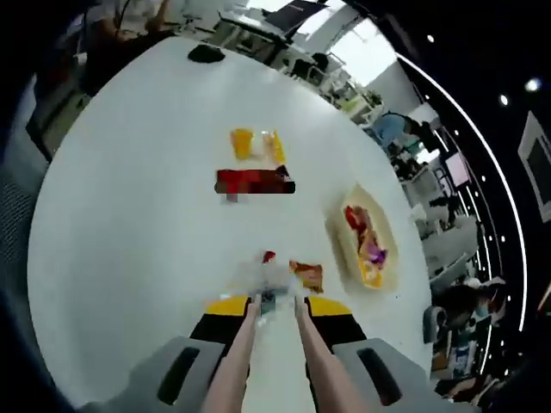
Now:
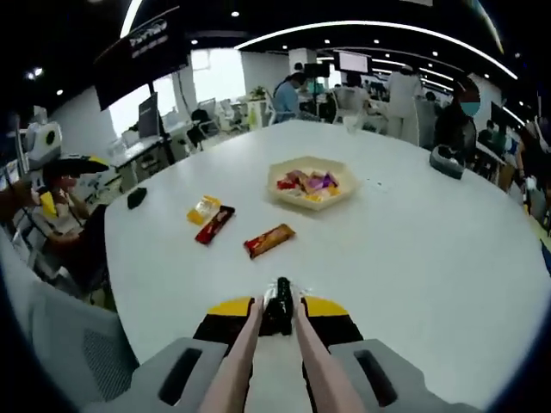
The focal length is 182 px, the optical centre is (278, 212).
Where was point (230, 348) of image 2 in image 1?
on the gripper
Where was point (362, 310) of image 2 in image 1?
out of view
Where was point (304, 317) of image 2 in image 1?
on the gripper
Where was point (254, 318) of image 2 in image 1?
on the gripper
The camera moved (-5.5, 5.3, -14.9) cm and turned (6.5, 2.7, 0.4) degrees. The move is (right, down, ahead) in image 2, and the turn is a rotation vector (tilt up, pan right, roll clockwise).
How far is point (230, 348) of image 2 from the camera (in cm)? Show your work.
Match in image 1: it moves with the camera, so can't triangulate
Depth by eye ≈ 5.2 cm
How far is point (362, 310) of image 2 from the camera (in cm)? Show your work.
Match in image 1: out of view, so can't triangulate
Depth by eye ≈ 18.9 cm
